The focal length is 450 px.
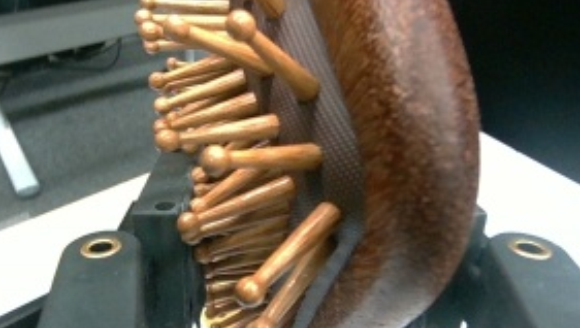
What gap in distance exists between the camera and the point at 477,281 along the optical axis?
0.084 metres

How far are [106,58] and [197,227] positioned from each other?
2154mm

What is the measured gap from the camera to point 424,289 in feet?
0.226

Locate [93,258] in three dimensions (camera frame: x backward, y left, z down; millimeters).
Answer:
(-70, 32, 16)

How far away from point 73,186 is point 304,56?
56.94 inches

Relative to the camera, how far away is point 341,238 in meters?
0.078

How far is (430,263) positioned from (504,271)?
0.017m

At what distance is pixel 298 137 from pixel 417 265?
3.1 centimetres

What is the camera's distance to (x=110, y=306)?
60 mm

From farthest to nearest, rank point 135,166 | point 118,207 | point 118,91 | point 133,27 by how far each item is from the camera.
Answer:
point 118,91
point 133,27
point 135,166
point 118,207

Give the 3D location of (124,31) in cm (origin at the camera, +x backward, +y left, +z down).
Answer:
(-164.3, 61.1, -48.6)

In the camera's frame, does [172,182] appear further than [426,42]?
Yes

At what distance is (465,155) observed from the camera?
61 millimetres

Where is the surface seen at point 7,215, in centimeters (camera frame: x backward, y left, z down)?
(-123.4, 82.3, 14.9)

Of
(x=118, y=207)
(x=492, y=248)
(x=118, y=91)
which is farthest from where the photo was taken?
(x=118, y=91)

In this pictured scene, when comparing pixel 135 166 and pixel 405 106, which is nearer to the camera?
pixel 405 106

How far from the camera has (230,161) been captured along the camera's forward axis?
80 mm

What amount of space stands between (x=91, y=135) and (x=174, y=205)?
163.4cm

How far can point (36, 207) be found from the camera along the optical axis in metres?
1.270

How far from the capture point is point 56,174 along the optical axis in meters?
1.387

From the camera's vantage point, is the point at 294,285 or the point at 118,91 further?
the point at 118,91

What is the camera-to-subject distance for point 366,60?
0.063 metres
